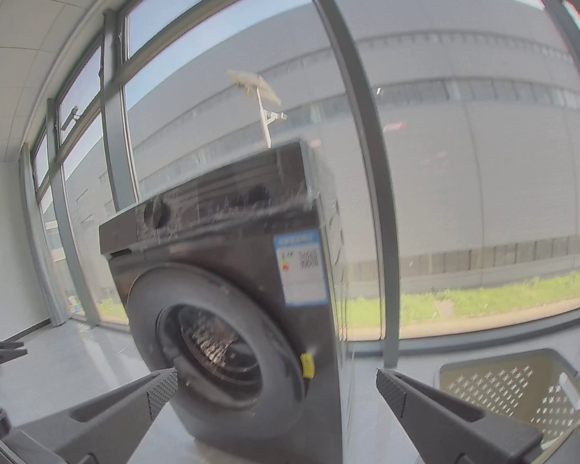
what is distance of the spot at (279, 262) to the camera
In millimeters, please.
In camera coordinates, the spot at (279, 262) has a depth of 309 mm.

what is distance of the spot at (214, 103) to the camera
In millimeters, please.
In camera coordinates, the spot at (214, 103) has a depth of 996 mm.

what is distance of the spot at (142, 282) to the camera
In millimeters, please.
In camera coordinates, the spot at (142, 282) has a depth of 414 mm.

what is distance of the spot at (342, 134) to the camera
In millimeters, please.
In camera coordinates, the spot at (342, 134) has a depth of 862 mm.

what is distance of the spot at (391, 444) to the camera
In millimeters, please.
In camera coordinates, the spot at (391, 444) has a depth of 436 mm.

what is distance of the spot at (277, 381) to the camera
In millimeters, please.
In camera coordinates, the spot at (277, 381) has a depth of 355 mm.

